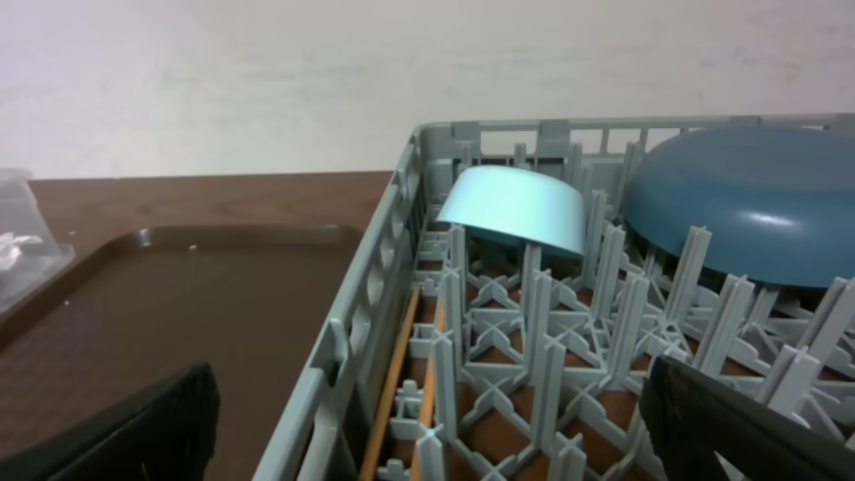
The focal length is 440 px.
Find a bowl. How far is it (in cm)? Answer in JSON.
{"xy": [515, 207], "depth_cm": 29.2}
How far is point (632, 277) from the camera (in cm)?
24.3
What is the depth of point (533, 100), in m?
0.54
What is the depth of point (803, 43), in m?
0.48
